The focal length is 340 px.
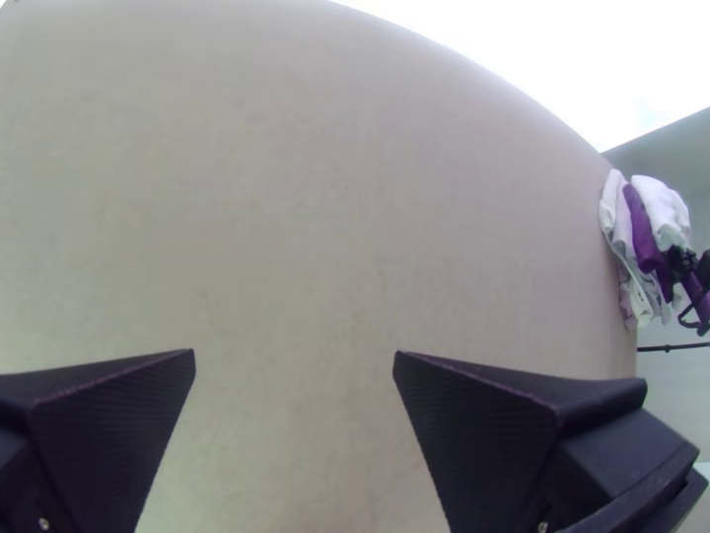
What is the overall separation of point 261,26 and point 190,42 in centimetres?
7.5

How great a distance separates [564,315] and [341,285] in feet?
1.138

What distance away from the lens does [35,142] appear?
0.155 m

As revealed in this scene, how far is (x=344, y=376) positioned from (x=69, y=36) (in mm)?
390

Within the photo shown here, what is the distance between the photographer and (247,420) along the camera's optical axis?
20.4cm

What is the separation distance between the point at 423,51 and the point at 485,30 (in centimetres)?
16.1

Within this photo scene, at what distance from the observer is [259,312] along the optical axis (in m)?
0.221

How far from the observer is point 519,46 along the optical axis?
0.428 m

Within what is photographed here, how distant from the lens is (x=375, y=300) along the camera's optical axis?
265mm

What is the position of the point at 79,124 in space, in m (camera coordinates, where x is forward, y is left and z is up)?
(0.175, 0.199, 0.110)

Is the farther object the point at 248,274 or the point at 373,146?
the point at 373,146

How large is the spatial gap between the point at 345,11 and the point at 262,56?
14.8 centimetres

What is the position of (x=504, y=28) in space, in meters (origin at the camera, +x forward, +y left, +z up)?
(0.401, -0.256, 0.367)

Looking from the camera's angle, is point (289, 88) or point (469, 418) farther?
point (289, 88)

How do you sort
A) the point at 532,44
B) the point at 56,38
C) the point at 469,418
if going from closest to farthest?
the point at 469,418
the point at 56,38
the point at 532,44

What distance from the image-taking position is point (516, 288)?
0.355 m

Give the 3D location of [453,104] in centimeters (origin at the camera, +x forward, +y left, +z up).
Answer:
(36.2, -12.4, 19.0)

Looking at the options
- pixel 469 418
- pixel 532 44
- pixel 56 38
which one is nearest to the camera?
pixel 469 418

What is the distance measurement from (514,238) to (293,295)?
0.272 m

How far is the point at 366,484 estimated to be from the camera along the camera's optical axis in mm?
237

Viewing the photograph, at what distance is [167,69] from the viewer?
0.214 metres

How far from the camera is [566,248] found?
1.433 feet

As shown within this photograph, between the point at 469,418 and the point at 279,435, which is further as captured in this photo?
the point at 279,435
